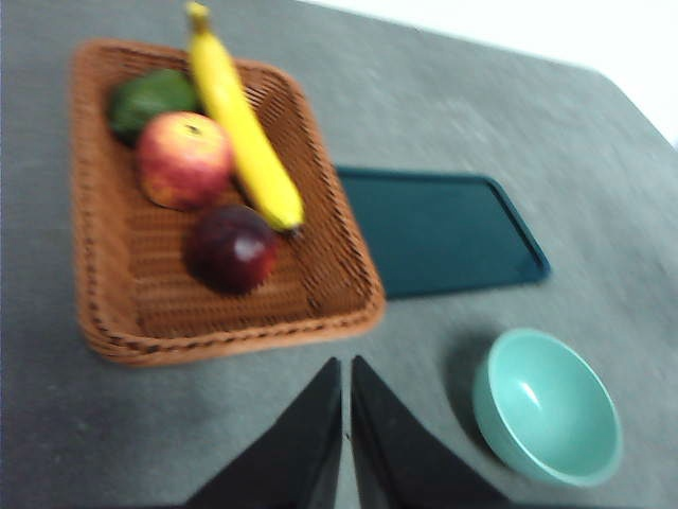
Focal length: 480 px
[request] How far from the camera would you say the brown wicker basket at 118,287 is?
[reply] around 0.306 m
[request] What distance separates the dark teal tray at 440,232 from the camera?
[reply] around 0.520 m
[request] What's the range from the camera to the green fruit at 149,98?
[reply] around 0.379 m
[request] Work out how far pixel 20,361 is from the camera's viewpoint.
[reply] around 0.295 m
[request] What's the distance to the red-orange fruit at 182,159 from the camera position?
[reply] around 0.344 m
[request] between pixel 156,390 and the banana at 242,132 which is further from camera
[reply] the banana at 242,132
